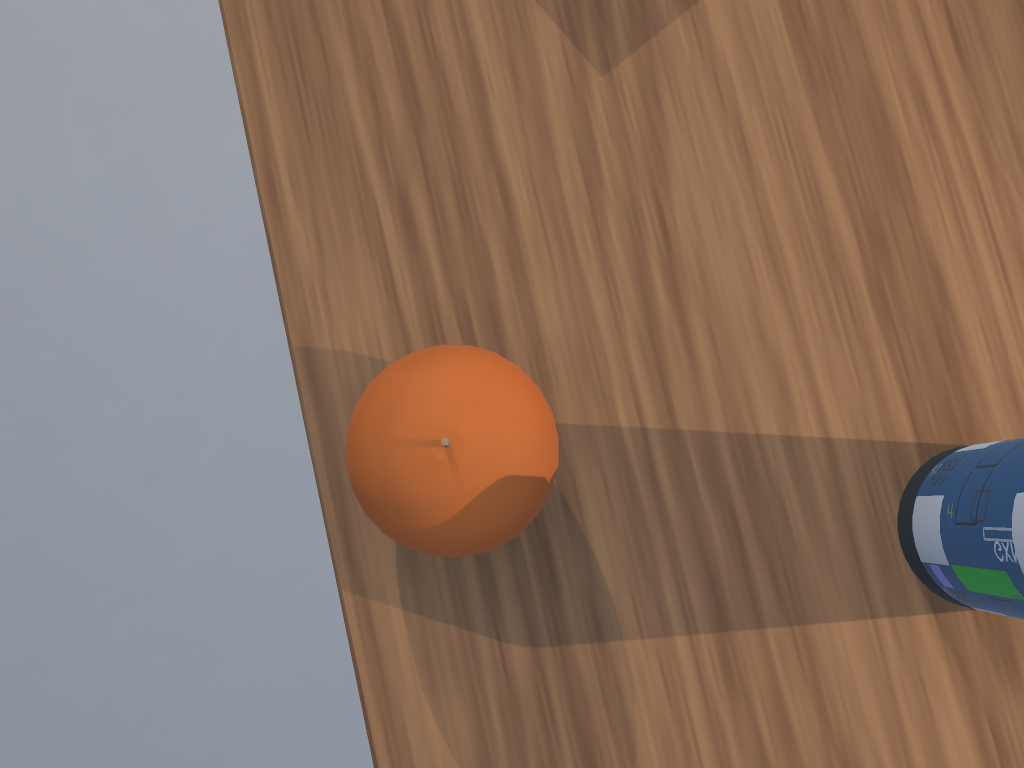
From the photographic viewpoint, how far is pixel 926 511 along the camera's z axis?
36.5 cm

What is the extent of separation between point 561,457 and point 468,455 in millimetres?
79

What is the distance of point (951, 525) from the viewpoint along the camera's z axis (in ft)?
1.127

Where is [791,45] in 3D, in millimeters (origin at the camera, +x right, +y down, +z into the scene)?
(119, -144, 417)

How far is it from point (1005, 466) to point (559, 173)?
20.3cm

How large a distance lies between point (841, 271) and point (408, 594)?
0.220m

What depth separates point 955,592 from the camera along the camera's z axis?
0.363 meters

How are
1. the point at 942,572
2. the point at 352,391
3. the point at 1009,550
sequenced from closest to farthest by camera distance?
the point at 1009,550 < the point at 942,572 < the point at 352,391

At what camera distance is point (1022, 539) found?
0.296 meters

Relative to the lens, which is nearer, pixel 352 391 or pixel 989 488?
pixel 989 488

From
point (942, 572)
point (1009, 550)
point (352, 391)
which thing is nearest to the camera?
point (1009, 550)

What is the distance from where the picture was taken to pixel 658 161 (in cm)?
41.0

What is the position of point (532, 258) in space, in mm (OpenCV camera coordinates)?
(8, -52, 405)

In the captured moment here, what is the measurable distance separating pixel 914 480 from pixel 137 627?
1162 mm

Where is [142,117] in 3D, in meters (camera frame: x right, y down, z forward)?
(-0.526, -0.379, 1.393)

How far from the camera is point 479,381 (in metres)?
0.333

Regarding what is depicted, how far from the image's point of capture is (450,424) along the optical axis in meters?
0.324

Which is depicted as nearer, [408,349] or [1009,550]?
[1009,550]

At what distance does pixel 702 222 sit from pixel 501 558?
0.161 metres

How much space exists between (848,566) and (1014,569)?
0.089 metres

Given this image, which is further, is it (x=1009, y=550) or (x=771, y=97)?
(x=771, y=97)

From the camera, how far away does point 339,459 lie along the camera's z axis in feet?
1.293

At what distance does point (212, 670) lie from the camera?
4.250 ft
